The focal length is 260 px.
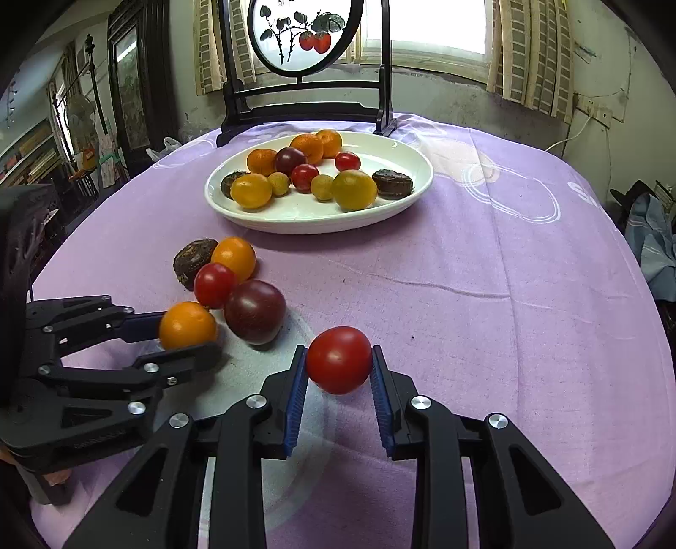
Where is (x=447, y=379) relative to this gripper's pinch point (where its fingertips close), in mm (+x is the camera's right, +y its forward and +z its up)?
(63, 9, -18)

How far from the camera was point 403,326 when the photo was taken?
166 mm

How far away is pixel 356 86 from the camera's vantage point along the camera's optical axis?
14.28 inches

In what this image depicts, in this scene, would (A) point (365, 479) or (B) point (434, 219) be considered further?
(B) point (434, 219)

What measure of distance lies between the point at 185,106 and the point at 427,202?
5.460 ft

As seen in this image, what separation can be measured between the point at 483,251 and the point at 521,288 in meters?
0.050

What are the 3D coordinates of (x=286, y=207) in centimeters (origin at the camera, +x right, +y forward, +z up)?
(-5.3, 25.0, 8.0)

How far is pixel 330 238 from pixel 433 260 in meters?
0.089

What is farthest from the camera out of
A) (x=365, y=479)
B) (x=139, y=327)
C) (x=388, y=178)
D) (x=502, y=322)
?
(x=388, y=178)

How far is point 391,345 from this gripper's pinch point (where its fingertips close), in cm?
4.1

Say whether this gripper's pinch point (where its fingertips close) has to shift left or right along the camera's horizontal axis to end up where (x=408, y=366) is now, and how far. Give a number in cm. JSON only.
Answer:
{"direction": "right", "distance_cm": 4.0}

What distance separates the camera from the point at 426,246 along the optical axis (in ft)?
0.698

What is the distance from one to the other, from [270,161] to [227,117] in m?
0.325

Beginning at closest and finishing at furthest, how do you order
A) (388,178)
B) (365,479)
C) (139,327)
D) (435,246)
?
(365,479)
(139,327)
(435,246)
(388,178)

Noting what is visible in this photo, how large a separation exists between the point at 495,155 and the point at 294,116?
0.393 metres

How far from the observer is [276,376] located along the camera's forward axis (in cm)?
9.5

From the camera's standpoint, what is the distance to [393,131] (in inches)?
16.90

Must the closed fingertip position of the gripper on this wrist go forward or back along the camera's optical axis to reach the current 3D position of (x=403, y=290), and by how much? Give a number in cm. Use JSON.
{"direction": "forward", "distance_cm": 5.5}

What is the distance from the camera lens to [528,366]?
134 millimetres

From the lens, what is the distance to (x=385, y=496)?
0.318 feet

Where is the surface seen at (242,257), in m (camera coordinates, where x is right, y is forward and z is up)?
(-0.070, 0.179, 0.022)

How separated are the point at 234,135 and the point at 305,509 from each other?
64.4 cm

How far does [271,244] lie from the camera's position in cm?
22.1

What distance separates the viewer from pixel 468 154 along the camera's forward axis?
336mm

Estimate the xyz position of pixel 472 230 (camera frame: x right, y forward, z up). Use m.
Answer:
(0.129, 0.226, 0.055)

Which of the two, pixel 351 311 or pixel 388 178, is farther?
pixel 388 178

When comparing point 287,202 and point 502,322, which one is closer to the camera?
point 502,322
